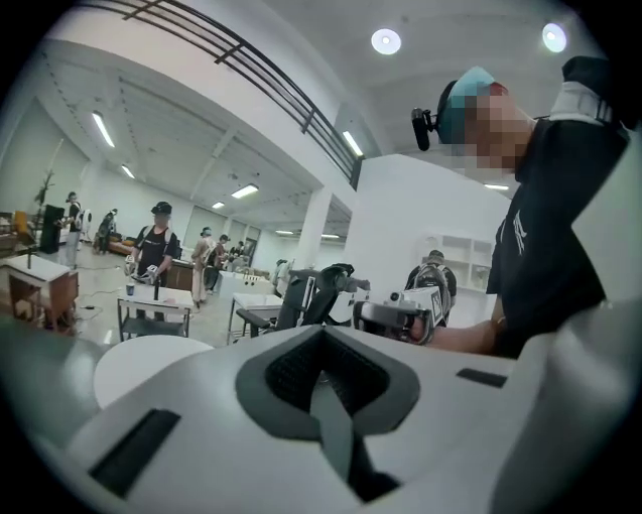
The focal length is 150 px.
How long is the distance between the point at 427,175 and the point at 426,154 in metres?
2.94

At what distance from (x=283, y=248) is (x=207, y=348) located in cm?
524.3

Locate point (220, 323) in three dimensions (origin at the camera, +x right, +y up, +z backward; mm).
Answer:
(-1785, -1182, -2303)

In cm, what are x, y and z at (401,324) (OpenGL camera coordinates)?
(12.2, -10.2, -20.5)

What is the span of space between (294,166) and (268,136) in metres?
0.57

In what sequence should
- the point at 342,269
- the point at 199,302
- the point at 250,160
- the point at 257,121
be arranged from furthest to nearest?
1. the point at 199,302
2. the point at 250,160
3. the point at 257,121
4. the point at 342,269

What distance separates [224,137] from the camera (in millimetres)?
1482

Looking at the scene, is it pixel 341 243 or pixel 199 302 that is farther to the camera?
pixel 341 243

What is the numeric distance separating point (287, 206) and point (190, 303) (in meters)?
3.49

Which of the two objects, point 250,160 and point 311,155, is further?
point 250,160

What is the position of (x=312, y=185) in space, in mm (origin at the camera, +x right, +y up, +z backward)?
(-132, 1163, -2344)

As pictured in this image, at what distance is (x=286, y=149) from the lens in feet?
5.27

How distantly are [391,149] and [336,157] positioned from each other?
3077mm

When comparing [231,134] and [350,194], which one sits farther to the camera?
[350,194]

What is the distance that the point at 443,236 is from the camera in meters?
1.74

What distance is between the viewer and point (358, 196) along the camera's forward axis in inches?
116.46

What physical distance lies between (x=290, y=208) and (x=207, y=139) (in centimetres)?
275.0

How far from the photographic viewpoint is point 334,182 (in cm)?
242.0

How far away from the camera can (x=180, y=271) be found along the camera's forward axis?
2.67 metres

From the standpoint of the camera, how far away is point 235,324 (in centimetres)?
234.0

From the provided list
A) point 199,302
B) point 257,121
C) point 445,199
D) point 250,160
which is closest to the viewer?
point 257,121

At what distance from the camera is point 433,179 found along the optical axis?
2.04 metres

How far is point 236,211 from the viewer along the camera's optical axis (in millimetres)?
5004
